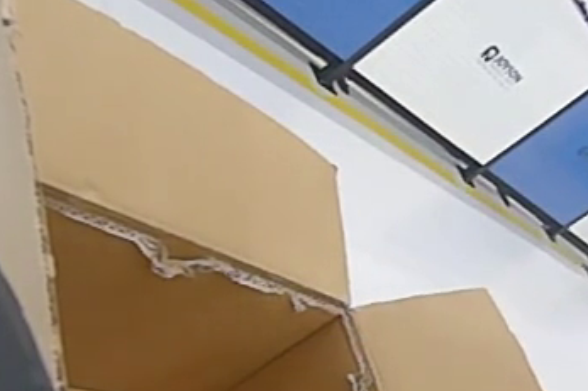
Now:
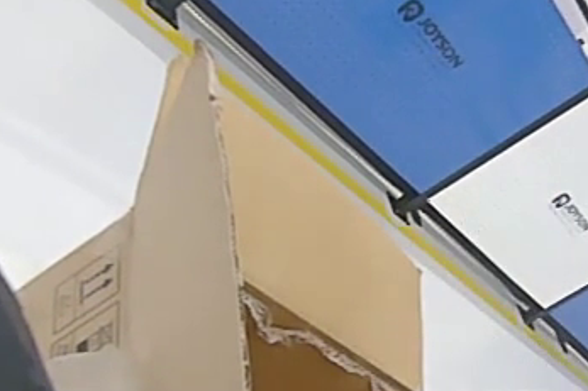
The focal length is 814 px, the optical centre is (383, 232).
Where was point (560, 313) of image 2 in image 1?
[498, 168]
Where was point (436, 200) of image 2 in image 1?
[361, 66]
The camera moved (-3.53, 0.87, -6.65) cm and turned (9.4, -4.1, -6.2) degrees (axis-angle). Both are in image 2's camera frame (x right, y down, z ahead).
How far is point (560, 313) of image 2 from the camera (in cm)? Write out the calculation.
In image 1: (498, 168)
Lens distortion: small
With the camera's turn undone = (498, 168) rotated by (-9.4, 4.1, 6.2) degrees = (557, 318)
Disparity in y = 318 - 313 = 5 px, too small to triangulate
Depth ≈ 438.5 cm
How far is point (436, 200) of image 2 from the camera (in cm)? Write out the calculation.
In image 1: (361, 66)
Lens distortion: small
With the camera's turn undone = (361, 66) rotated by (-9.4, 4.1, 6.2) degrees = (430, 203)
Disparity in x = 430 - 436 = -6 px, too small to triangulate
Depth ≈ 352.5 cm
